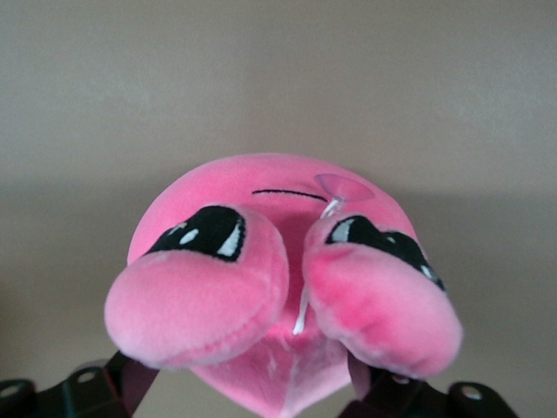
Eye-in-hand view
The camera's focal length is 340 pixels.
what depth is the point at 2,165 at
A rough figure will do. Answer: approx. 28 cm
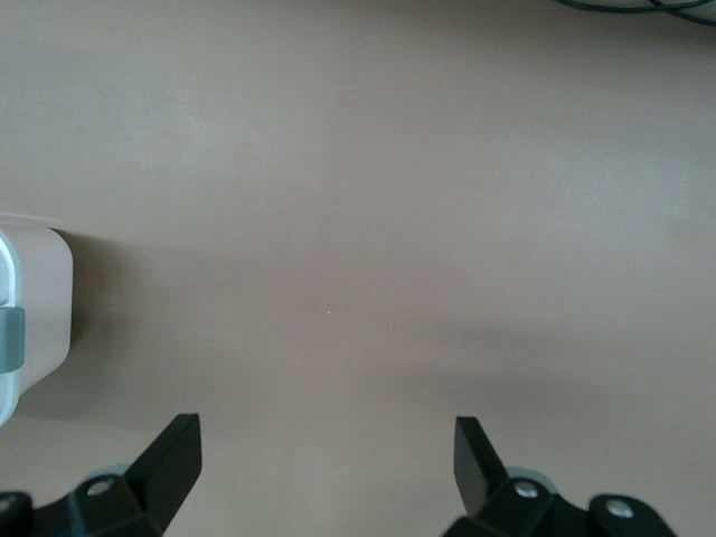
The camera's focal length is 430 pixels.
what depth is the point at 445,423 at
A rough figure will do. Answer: approx. 61 cm
